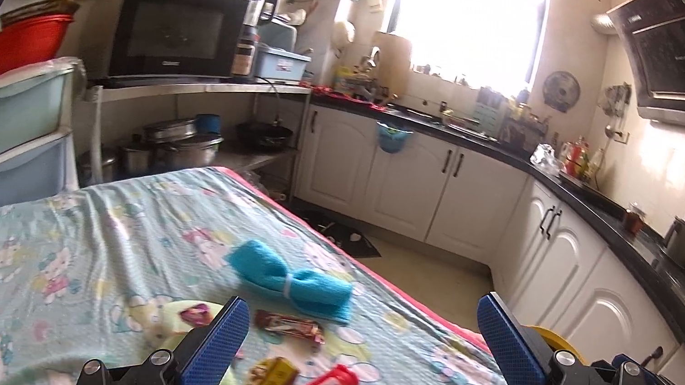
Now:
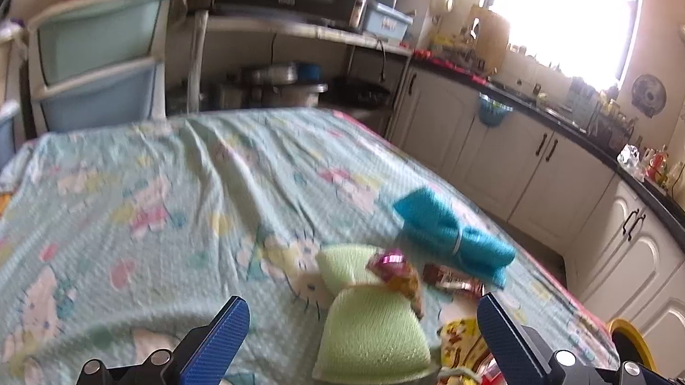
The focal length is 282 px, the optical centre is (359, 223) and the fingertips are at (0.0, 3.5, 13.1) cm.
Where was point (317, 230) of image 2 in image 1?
[171, 288]
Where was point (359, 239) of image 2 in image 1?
[204, 292]
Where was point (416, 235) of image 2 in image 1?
[251, 285]
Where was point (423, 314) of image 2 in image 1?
[247, 355]
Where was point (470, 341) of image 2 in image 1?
[266, 379]
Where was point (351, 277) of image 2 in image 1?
[174, 326]
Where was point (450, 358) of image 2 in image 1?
out of view
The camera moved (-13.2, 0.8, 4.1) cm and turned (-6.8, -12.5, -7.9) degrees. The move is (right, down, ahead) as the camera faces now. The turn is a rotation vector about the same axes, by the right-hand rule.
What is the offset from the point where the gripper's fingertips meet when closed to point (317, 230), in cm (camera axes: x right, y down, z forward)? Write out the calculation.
Match in image 1: (171, 288)
Lens distortion: too large to triangulate
Depth by eye ≈ 30.4 cm
Right of the camera = (x - centre x) × depth / focal length = (317 - 359) × 30.4 / 282 = -4.5 cm
Down from the camera = (y - centre y) × depth / focal length = (230 - 223) × 30.4 / 282 = 0.8 cm
Offset = (right, down, depth) - fingertips = (-4.5, 0.8, 30.4) - (0.0, 3.5, 13.1) = (-4.5, -2.7, 17.3) cm
Between the fingers? no
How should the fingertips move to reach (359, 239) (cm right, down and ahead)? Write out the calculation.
Match in image 1: (204, 292)
Lens distortion: too large to triangulate
Depth by eye ≈ 30.8 cm
Right of the camera = (x - centre x) × depth / focal length = (359 - 359) × 30.8 / 282 = 0.0 cm
Down from the camera = (y - centre y) × depth / focal length = (239 - 223) × 30.8 / 282 = 1.7 cm
Offset = (right, down, depth) - fingertips = (0.0, 1.7, 30.8) - (0.0, 3.5, 13.1) = (0.0, -1.8, 17.7) cm
Between the fingers? no
